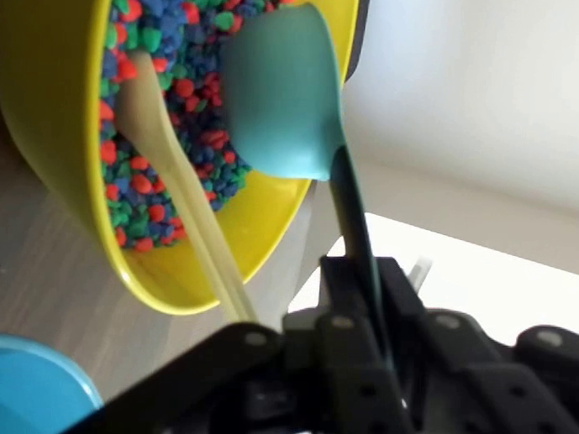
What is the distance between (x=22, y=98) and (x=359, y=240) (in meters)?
0.098

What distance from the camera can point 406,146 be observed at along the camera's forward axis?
5.779 feet

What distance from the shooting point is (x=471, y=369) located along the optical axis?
4.15 inches

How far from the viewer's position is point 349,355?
0.114 m

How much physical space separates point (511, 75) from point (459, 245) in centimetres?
43.7

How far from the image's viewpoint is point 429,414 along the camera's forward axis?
0.121 m

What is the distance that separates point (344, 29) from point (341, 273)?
153 millimetres

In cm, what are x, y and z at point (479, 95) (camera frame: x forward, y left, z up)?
(162.1, -48.1, 31.0)

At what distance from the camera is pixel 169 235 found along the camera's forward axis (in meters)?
0.226

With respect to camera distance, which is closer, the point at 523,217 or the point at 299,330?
the point at 299,330

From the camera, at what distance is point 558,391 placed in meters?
0.117

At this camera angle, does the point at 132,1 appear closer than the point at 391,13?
Yes

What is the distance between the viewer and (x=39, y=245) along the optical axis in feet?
0.744

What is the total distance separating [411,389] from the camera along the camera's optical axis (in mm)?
132

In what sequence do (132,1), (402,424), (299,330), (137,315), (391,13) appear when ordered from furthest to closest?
(391,13) → (137,315) → (132,1) → (299,330) → (402,424)

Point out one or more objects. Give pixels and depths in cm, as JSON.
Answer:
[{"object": "scoop", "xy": [281, 92], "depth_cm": 19.0}, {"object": "cream spoon", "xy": [198, 201], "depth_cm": 18.7}]

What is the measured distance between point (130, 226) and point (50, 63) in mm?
74

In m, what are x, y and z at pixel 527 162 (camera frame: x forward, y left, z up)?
(1.659, -0.615, 0.141)
